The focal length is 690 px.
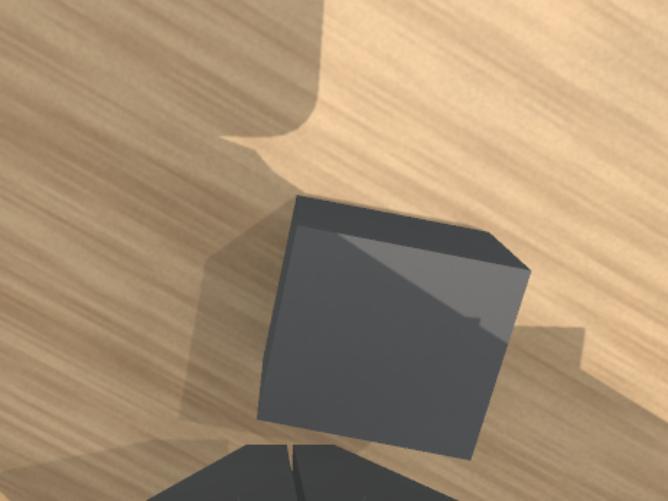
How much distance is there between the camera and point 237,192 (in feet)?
0.336

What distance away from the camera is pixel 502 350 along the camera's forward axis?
90 millimetres

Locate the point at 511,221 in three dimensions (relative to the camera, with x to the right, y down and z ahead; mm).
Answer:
(26, -4, 106)

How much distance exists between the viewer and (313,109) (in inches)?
3.92

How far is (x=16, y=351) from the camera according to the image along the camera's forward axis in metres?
0.107

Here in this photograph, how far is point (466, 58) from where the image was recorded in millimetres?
99

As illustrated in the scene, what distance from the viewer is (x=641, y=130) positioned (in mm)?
103

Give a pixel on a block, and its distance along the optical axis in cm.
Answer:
[388,328], 8.9 cm

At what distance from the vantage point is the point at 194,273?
10.5cm

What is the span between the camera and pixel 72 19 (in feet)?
0.309

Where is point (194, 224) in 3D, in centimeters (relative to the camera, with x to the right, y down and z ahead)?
(-2.1, -0.4, 10.3)
